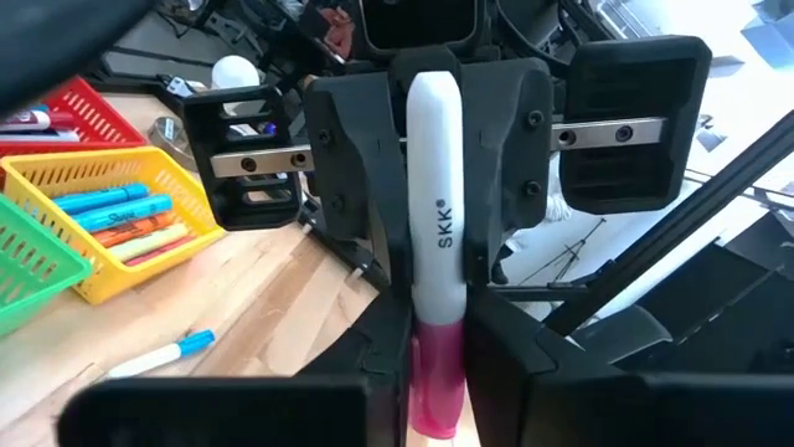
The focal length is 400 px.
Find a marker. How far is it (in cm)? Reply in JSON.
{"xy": [434, 111], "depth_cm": 7.6}
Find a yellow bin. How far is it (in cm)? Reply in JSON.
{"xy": [47, 175], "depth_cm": 29.7}
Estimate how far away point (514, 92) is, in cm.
12.5
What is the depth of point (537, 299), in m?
0.647
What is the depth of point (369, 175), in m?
0.105
